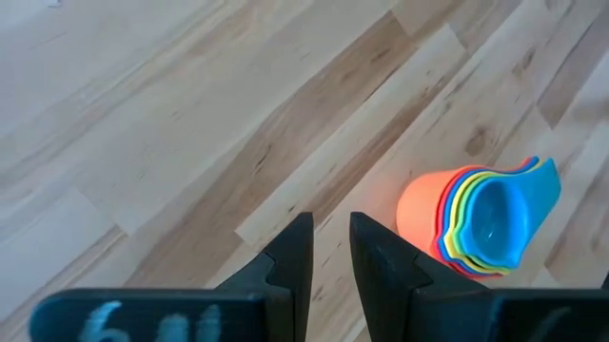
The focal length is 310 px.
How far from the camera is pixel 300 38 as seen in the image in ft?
0.80

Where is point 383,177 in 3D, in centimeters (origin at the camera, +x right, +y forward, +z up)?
(6.5, 26.3, -0.3)

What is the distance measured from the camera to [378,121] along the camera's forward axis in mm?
264

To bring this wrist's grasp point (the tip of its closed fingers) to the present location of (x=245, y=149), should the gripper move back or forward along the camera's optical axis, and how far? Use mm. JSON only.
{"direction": "forward", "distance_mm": 113}

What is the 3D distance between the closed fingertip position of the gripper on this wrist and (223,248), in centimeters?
12.8

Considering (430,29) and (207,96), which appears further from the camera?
(430,29)

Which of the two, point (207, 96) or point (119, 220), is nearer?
point (119, 220)

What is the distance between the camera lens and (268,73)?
232 millimetres

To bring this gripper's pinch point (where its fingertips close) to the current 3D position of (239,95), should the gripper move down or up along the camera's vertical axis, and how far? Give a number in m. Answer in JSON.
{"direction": "up", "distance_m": 0.076}

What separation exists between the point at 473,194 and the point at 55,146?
267mm

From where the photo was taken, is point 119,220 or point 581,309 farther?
point 119,220

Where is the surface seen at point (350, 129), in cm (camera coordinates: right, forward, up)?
(3.6, 25.4, 3.6)

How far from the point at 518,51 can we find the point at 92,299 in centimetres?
42.2

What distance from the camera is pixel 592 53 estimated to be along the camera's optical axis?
383 mm

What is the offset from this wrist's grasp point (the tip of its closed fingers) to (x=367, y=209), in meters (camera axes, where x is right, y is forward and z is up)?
(0.041, 0.147, -0.011)

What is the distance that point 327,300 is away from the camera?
9.41 inches

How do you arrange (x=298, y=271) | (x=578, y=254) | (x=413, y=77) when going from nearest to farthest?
(x=298, y=271)
(x=413, y=77)
(x=578, y=254)

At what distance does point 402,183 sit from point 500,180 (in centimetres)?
7.4

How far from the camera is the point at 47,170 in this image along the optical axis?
18.0 centimetres

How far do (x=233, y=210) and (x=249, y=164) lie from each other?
0.113 feet

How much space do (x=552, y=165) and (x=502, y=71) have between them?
12.7 centimetres

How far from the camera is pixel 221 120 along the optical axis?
0.22 m

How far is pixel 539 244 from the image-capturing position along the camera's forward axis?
0.33 metres

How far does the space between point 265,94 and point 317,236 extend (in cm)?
11.5

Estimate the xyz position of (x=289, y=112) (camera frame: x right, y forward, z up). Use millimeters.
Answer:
(-13, 236, 47)

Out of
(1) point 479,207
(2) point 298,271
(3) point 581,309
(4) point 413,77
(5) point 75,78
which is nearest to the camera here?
(3) point 581,309

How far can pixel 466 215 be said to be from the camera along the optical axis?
20.5 centimetres
